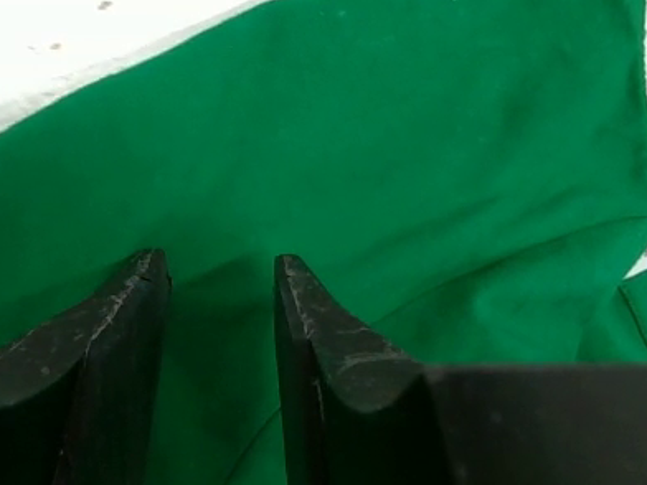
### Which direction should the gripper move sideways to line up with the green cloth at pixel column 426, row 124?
right

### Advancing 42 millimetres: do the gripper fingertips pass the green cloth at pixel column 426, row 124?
No

